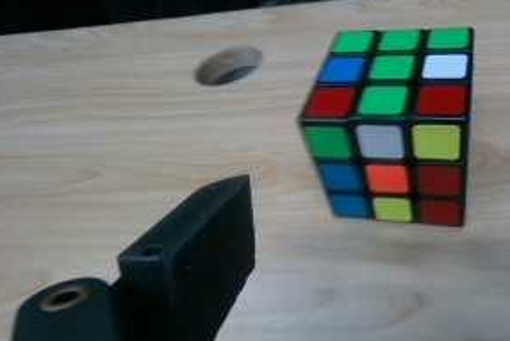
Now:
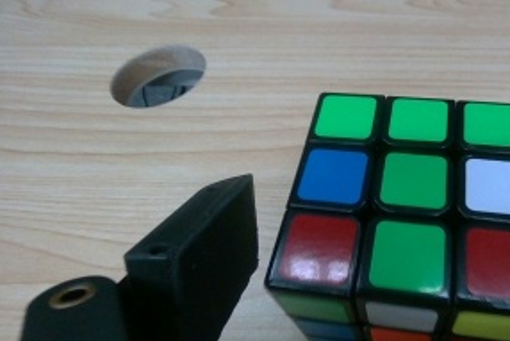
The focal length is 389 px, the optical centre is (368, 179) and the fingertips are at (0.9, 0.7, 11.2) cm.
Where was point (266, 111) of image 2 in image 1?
[306, 82]
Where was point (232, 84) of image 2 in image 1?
[282, 67]
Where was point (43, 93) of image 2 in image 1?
[149, 82]
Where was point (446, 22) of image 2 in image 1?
[448, 14]
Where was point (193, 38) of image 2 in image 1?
[254, 40]
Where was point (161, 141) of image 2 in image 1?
[231, 105]
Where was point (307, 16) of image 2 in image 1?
[340, 19]
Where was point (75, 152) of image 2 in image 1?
[171, 115]
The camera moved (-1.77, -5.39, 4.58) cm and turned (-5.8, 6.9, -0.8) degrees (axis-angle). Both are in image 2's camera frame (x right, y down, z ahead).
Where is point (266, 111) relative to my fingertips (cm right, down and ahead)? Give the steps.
Same point in image 1: (306, 82)
Lens distortion: small
Without the rotation = (306, 82) rotated by (5.8, -6.9, 0.8) degrees = (256, 34)
Parallax in y = 34 - 111 = -77 px
Pixels from centre = 34 - 179 = -145 px
Depth = (focal length * move down - pixels from centre * move ahead) / parallax = (389 * (-5.39) - (-145) * 4.58) / (-77) = (-2096.71 - (-664.1)) / (-77) = -1432.61 / (-77) = 18.6 cm
Right of the camera = (x - centre x) * depth / focal length = (266 - 368) * 18.6 / 389 = -4.9 cm
Down from the camera = (y - centre y) * depth / focal length = (111 - 179) * 18.6 / 389 = -3.3 cm
From the fingertips = (right, down, depth) - fingertips = (-4.9, -3.3, 18.6) - (0.9, 0.7, 11.2) = (-5.8, -4.0, 7.4) cm
Between the fingers? no
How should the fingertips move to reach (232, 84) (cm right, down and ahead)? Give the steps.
Same point in image 1: (282, 67)
Lens distortion: small
Without the rotation = (282, 67) rotated by (5.8, -6.9, 0.8) degrees = (229, 16)
Parallax in y = 16 - 84 = -68 px
Pixels from centre = 16 - 179 = -163 px
Depth = (focal length * move down - pixels from centre * move ahead) / parallax = (389 * (-5.39) - (-163) * 4.58) / (-68) = (-2096.71 - (-746.54)) / (-68) = -1350.17 / (-68) = 19.9 cm
Right of the camera = (x - centre x) * depth / focal length = (232 - 368) * 19.9 / 389 = -7.0 cm
Down from the camera = (y - centre y) * depth / focal length = (84 - 179) * 19.9 / 389 = -4.9 cm
From the fingertips = (right, down, depth) - fingertips = (-7.0, -4.9, 19.9) - (0.9, 0.7, 11.2) = (-7.9, -5.6, 8.7) cm
Between the fingers? no
